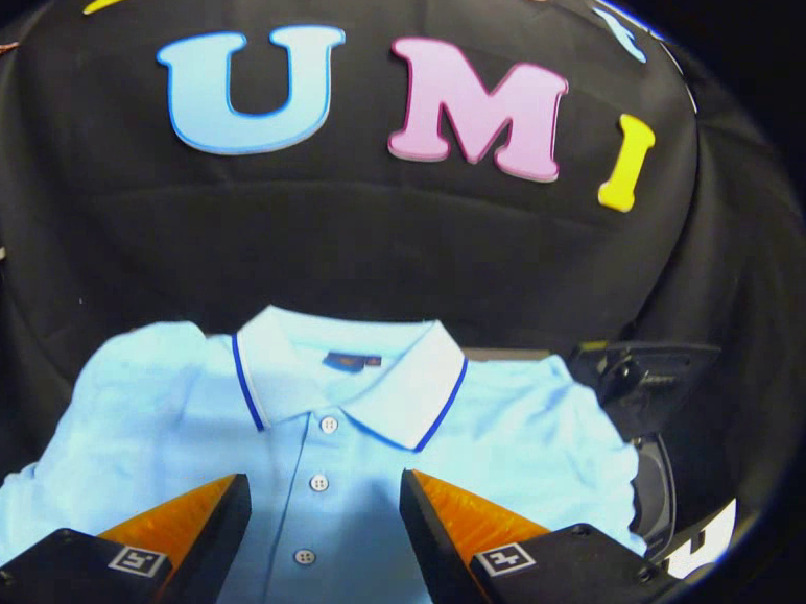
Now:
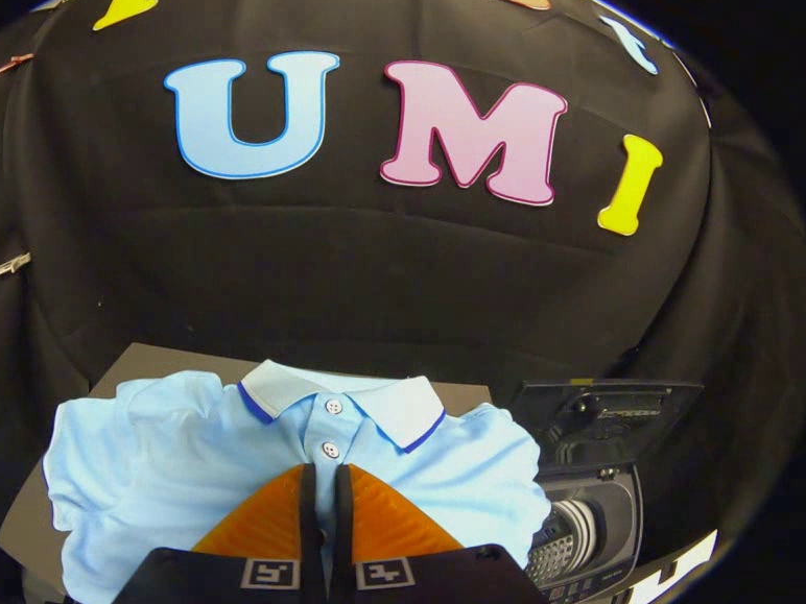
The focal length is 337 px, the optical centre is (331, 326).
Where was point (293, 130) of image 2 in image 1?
[297, 103]
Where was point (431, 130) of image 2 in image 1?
[439, 105]
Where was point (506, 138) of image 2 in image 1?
[513, 114]
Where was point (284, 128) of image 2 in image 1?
[287, 100]
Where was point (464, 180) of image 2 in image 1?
[472, 155]
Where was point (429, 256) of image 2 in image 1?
[437, 232]
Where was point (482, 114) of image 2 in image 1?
[489, 90]
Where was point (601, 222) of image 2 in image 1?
[601, 198]
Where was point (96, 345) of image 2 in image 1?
[77, 344]
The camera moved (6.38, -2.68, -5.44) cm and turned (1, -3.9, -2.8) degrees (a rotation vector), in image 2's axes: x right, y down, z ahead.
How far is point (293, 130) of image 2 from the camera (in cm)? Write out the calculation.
In image 1: (297, 103)
Lens distortion: too large to triangulate
Estimated depth ≈ 53.4 cm
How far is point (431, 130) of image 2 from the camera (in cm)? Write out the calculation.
In image 1: (439, 105)
Lens distortion: too large to triangulate
Estimated depth ≈ 51.6 cm
